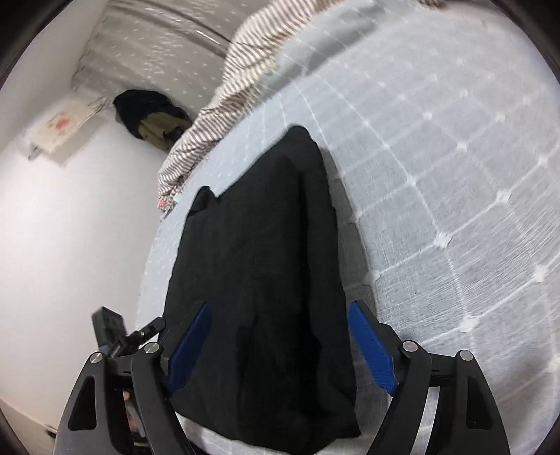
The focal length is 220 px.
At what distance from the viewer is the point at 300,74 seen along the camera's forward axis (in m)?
0.525

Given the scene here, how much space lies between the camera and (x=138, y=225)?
172.7cm

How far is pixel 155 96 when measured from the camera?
6.046ft

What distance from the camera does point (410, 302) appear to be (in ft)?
0.449

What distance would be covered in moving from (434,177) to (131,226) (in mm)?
2156

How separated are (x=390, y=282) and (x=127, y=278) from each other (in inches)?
74.44

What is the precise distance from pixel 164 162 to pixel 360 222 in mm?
1196

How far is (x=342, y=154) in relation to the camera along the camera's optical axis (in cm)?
26.6

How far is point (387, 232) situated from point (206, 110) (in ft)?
3.172

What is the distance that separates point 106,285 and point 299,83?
5.949 feet

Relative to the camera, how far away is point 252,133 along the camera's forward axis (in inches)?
23.77

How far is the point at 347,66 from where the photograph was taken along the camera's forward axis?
0.369m

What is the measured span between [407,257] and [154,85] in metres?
3.057

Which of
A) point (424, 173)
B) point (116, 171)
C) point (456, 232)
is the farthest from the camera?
point (116, 171)

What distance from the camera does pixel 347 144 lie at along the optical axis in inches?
10.48

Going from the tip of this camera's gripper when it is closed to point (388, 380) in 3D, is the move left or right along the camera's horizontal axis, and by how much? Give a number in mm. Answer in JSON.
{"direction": "right", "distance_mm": 39}

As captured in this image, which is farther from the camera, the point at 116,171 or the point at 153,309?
the point at 116,171

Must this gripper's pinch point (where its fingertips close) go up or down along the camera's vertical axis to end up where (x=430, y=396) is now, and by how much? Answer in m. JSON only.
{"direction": "down", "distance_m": 0.066}

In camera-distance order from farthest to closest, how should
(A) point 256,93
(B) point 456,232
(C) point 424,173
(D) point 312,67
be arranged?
1. (A) point 256,93
2. (D) point 312,67
3. (C) point 424,173
4. (B) point 456,232

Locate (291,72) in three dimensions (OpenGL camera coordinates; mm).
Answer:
(34, 544, -531)

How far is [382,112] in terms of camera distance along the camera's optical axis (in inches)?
9.24

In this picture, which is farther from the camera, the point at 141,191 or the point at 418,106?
the point at 141,191

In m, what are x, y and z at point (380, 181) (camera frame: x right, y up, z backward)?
(0.104, 0.065, -0.202)

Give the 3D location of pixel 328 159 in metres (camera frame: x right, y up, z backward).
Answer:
(0.068, 0.118, -0.283)

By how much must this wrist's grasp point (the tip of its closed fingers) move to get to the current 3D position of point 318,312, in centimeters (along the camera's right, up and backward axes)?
(2.6, -1.2, -1.6)

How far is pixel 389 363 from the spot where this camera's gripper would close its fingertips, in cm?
7.6

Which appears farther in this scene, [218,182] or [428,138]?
[218,182]
